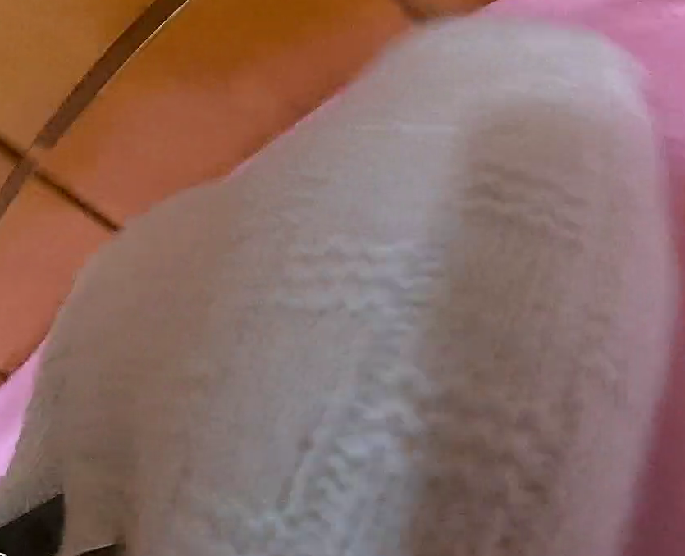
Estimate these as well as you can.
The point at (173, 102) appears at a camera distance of 0.375 m.
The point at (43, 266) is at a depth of 0.493 m.
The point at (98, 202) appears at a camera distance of 0.443 m.
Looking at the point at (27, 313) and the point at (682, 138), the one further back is the point at (27, 313).
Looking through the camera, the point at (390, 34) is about 0.352 m away.
